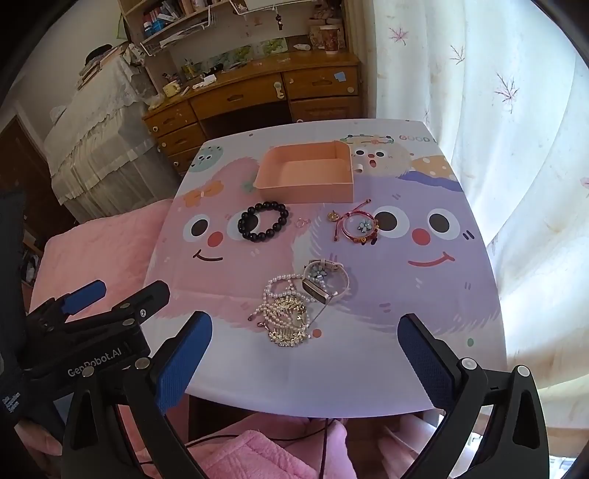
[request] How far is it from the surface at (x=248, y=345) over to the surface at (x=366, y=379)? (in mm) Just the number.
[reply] 173
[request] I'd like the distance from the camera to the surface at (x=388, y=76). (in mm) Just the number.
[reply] 495
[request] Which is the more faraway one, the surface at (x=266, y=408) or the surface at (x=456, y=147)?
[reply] surface at (x=456, y=147)
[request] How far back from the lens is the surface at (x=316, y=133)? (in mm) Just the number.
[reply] 524
